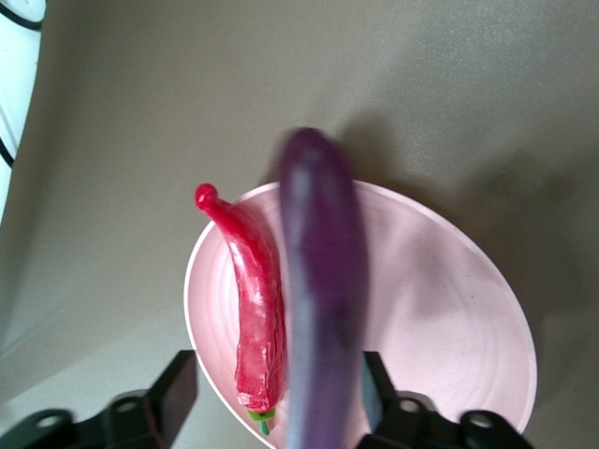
Who is nearer to the camera, the surface at x=255, y=317 or the surface at x=351, y=101? surface at x=351, y=101
Who is nearer to the camera, the surface at x=376, y=257 or the surface at x=413, y=80? surface at x=413, y=80
Who is nearer to the camera, the surface at x=453, y=29 or the surface at x=97, y=249? surface at x=453, y=29
From this vantage point, how far off is the surface at x=278, y=285 in mm? 212
Length of the straight line joining the surface at x=453, y=29 and the surface at x=255, y=317 in mm? 176
